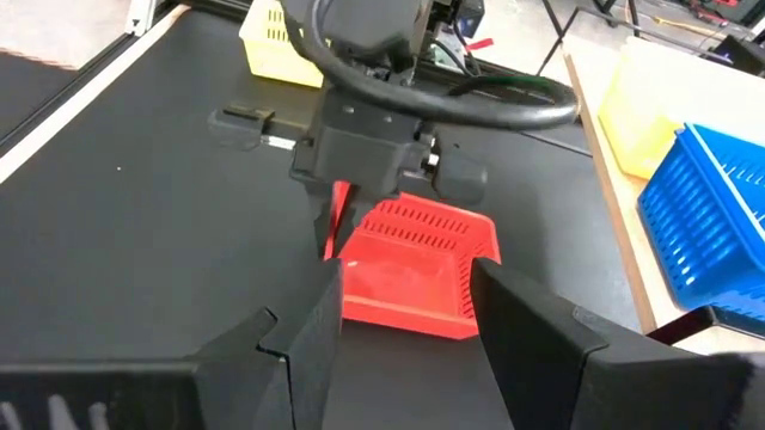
gap between jaw tips and the blue basket @ [702, 197]?
Answer:
0.210 meters
gap between jaw tips and the red perforated plastic basket @ [415, 244]?
Answer:
0.268 meters
